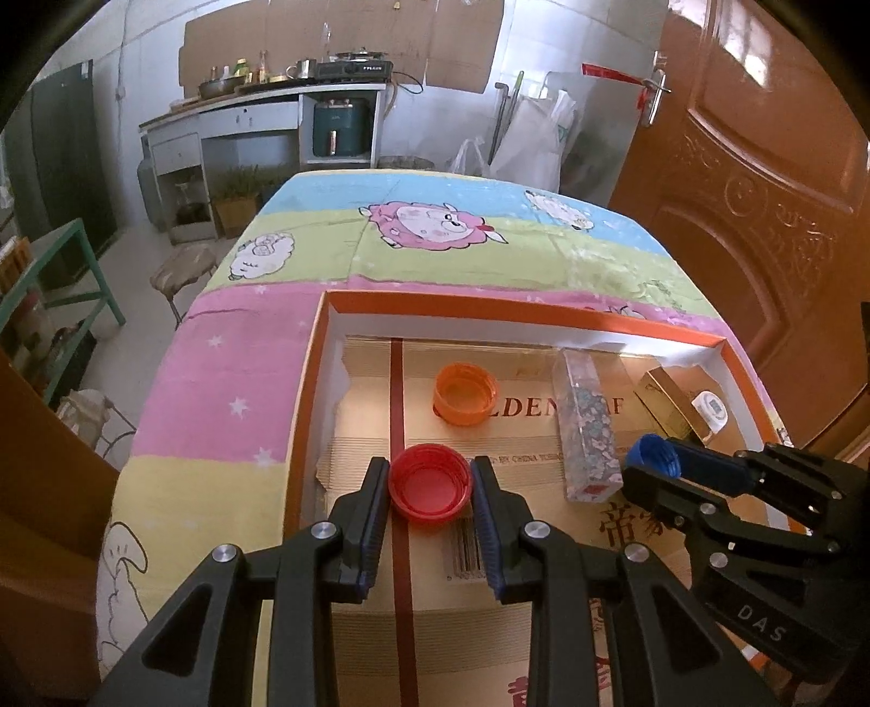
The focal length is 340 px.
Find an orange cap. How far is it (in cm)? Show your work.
Position in the image: (463, 398)
Endpoints: (434, 388), (495, 400)
Apparent size = sqrt((495 - 434)**2 + (400 - 388)**2) = 62 px
True size ~ 2.9 cm
Depth = focal length * true size / apparent size = 340 * 2.9 / 62 = 15.9 cm
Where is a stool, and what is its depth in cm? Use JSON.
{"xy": [188, 264], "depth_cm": 80.6}
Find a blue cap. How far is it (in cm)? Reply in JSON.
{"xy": [653, 452], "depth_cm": 14.0}
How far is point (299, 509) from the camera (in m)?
0.10
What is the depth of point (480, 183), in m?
0.39
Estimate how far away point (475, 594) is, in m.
0.11
